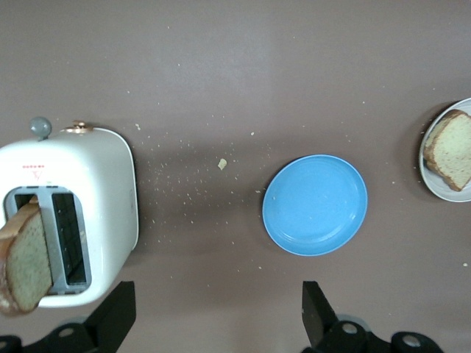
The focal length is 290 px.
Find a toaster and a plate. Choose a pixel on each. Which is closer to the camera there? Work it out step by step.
Toaster: at (77, 169), depth ≈ 33.4 cm
Plate: at (316, 198), depth ≈ 54.1 cm
Comparison: 33.4 < 54.1
Closer: toaster
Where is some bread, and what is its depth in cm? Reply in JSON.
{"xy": [447, 151], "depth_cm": 50.5}
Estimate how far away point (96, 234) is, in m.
0.357
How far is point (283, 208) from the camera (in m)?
0.538
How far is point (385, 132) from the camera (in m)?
0.524
